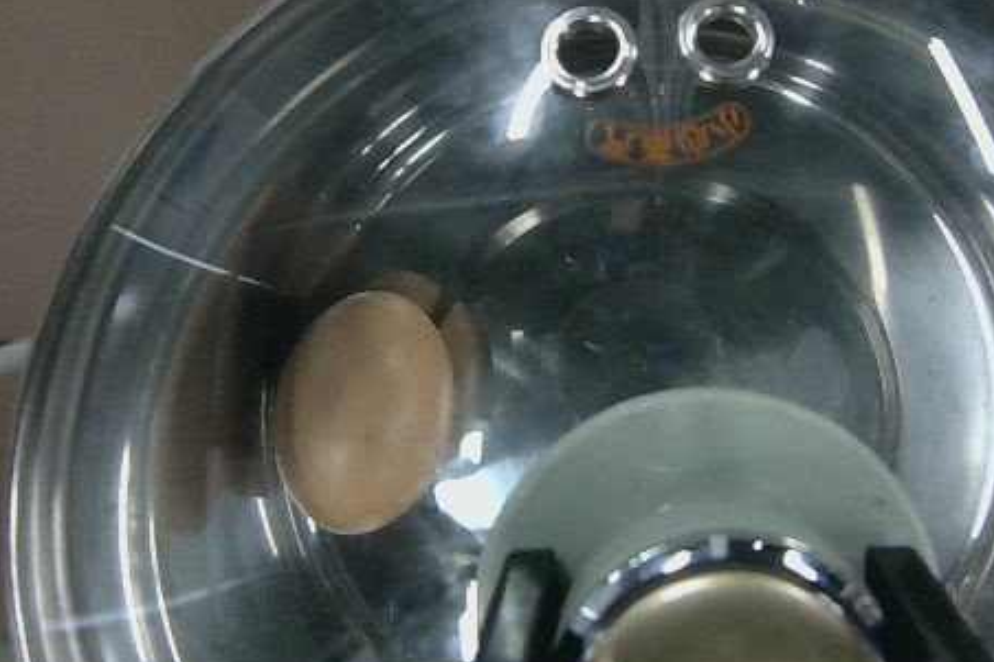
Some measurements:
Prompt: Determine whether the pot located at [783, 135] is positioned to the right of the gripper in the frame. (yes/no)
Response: yes

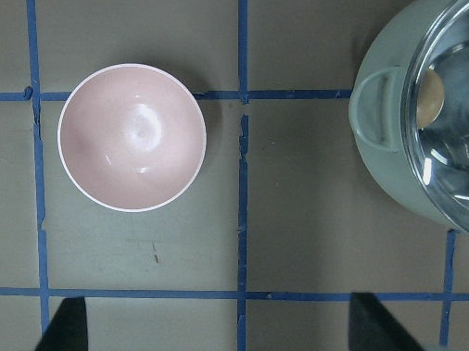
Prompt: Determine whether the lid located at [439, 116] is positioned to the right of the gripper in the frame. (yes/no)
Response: yes

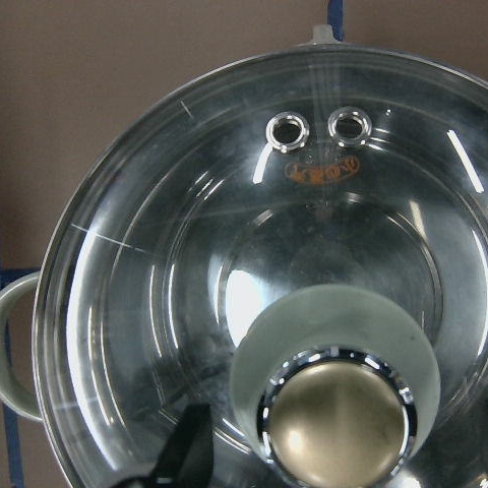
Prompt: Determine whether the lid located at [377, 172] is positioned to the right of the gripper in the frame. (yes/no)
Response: yes

